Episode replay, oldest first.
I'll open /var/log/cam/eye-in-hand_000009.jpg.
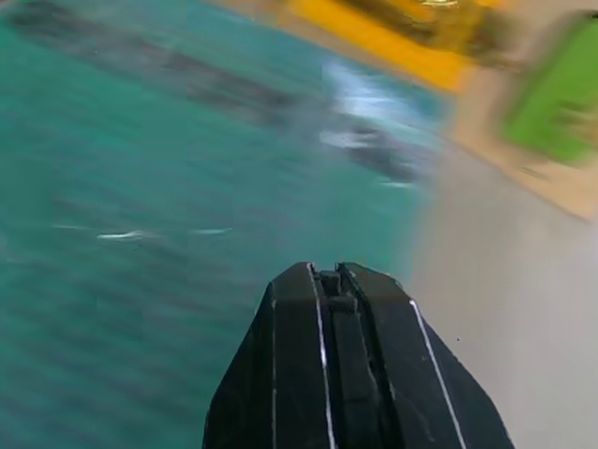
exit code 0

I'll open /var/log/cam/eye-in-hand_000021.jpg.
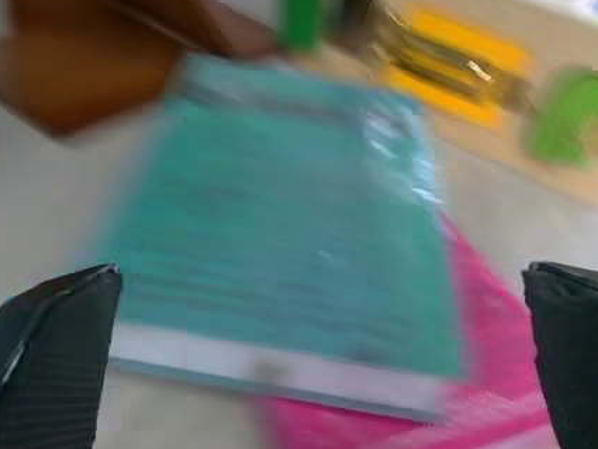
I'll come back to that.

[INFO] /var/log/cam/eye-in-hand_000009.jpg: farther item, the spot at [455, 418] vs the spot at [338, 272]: the spot at [338, 272]
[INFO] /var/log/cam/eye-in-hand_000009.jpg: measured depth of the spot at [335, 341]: 6.8 centimetres
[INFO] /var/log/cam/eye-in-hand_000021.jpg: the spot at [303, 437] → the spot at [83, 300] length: 14.9 centimetres
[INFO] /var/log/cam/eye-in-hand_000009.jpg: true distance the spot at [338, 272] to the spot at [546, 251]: 19.5 centimetres
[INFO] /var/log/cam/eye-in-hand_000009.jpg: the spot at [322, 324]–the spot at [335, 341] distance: 0.3 centimetres
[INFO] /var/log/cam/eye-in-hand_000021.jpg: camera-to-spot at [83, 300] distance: 8.2 centimetres
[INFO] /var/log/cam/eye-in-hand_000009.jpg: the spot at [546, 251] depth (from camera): 25.3 centimetres
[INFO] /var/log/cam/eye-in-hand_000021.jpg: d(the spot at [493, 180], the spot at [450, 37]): 10.7 centimetres
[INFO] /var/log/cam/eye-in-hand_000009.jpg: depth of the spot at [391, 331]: 7.0 centimetres
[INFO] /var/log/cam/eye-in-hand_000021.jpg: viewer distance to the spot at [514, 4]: 37.4 centimetres
